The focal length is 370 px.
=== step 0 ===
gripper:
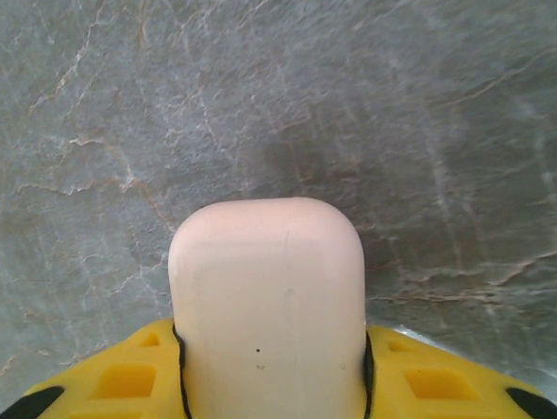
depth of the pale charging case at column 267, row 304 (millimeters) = 73
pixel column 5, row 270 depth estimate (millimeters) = 231
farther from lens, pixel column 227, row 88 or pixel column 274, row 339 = pixel column 227, row 88
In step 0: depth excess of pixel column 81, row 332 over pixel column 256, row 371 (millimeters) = 123
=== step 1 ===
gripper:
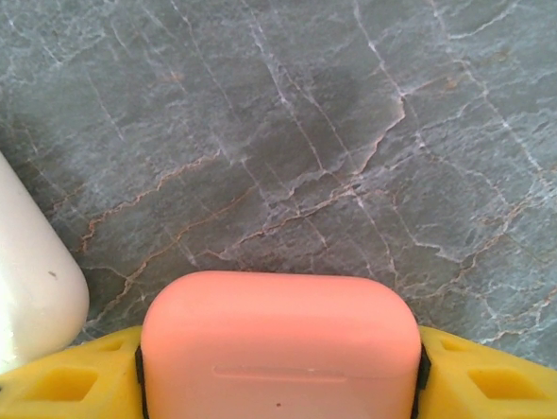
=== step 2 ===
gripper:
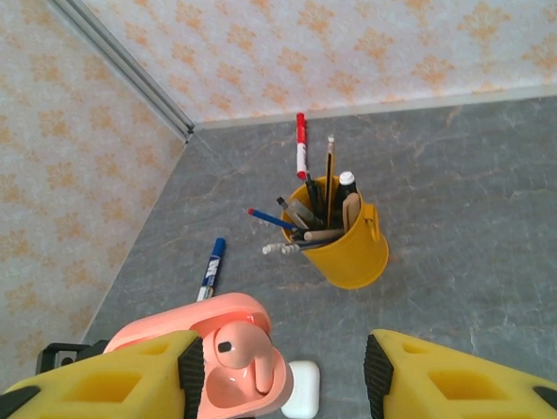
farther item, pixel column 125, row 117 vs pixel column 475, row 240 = pixel column 125, row 117
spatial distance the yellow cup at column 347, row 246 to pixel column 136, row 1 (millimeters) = 560
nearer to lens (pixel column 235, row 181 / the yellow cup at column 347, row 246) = yellow cup at column 347, row 246
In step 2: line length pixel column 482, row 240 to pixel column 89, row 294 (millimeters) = 702
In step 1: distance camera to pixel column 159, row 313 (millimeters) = 73
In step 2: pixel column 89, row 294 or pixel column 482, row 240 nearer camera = pixel column 482, row 240
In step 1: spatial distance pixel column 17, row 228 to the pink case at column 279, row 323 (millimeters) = 56
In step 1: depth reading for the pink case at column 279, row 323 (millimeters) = 70
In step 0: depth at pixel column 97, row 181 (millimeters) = 160
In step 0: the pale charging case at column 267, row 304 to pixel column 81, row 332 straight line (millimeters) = 169
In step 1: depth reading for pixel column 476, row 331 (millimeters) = 92
